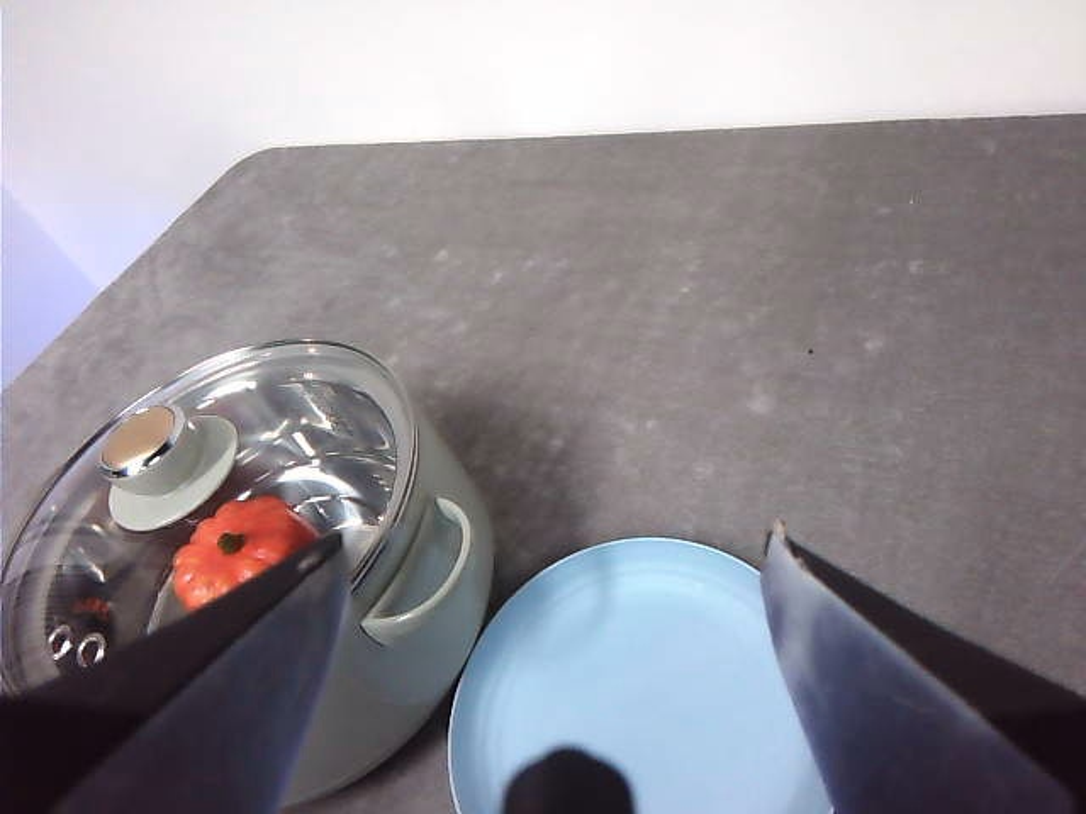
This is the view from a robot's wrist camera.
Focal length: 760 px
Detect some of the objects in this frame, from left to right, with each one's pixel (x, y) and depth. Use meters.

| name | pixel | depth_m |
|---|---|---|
| orange pumpkin | [241, 540] | 0.415 |
| glass pot lid | [324, 429] | 0.489 |
| gray cooking pot | [326, 429] | 0.489 |
| light blue plate | [652, 658] | 0.424 |

